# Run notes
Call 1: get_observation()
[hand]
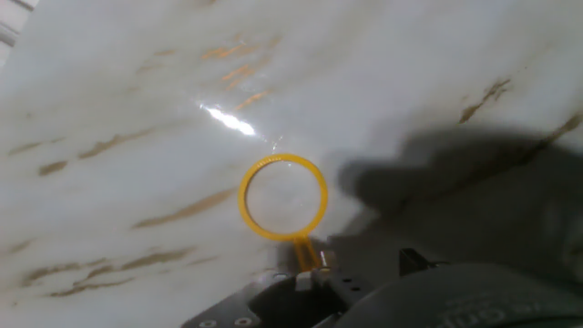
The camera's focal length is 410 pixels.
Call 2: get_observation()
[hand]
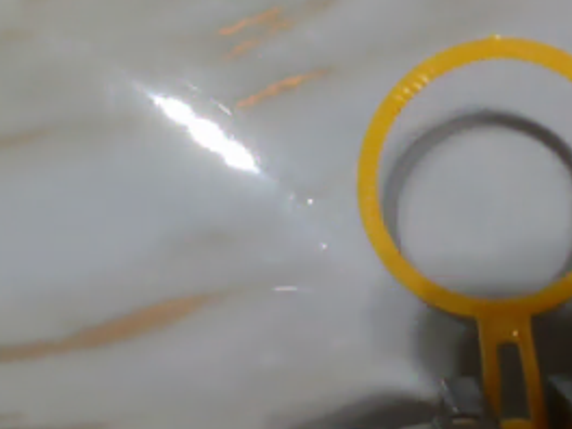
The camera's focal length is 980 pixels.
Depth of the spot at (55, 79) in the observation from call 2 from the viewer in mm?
Depth: 281 millimeters.
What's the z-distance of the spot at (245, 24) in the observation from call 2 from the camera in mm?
279 millimeters.
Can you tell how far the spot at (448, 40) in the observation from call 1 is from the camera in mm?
The spot at (448, 40) in the observation from call 1 sits about 274 millimeters away.
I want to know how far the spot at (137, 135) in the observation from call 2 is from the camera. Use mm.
About 280 millimeters from the camera.
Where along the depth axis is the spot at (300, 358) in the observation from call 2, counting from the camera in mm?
278 millimeters or so.
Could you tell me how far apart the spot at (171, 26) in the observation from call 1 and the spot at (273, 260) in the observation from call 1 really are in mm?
Straight line: 169 millimeters.
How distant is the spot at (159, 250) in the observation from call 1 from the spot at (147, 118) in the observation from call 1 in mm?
The distance is about 88 millimeters.
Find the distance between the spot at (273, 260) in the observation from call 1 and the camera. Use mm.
Looks like 280 millimeters.
